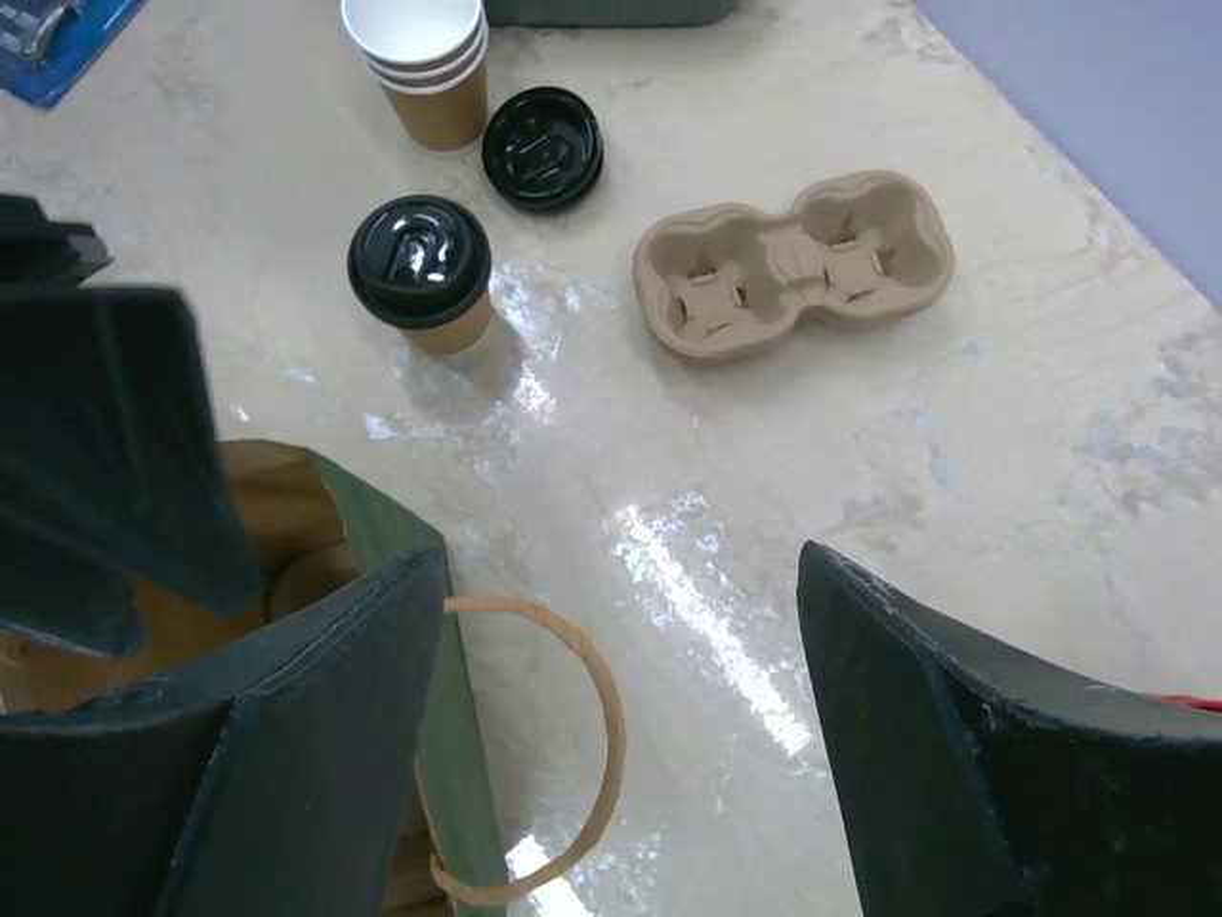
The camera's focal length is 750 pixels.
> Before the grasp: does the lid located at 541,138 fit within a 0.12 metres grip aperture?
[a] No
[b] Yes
[b]
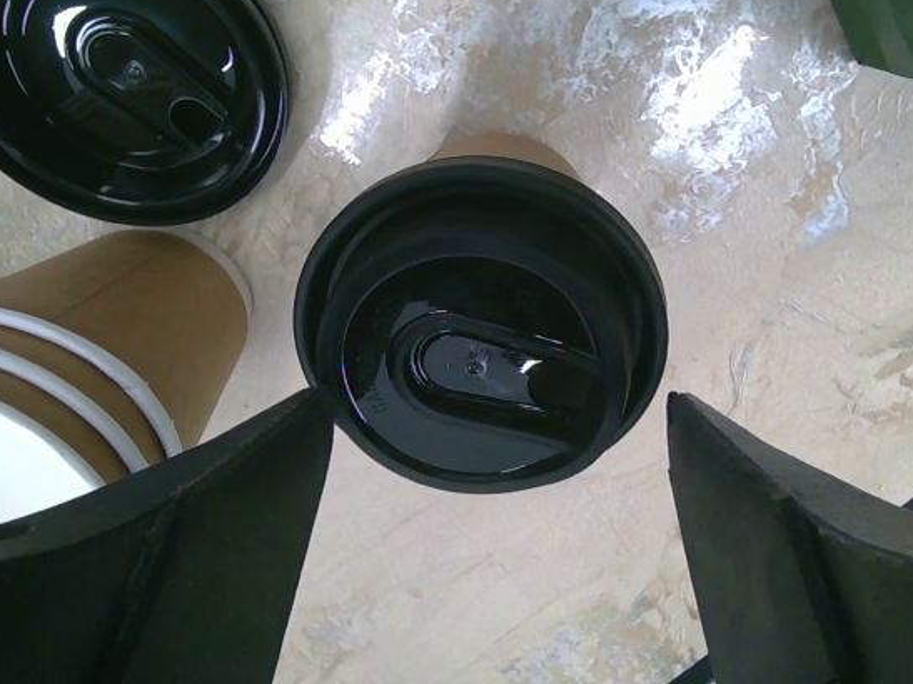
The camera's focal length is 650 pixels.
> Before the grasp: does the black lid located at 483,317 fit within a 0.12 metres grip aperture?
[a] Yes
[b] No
[a]
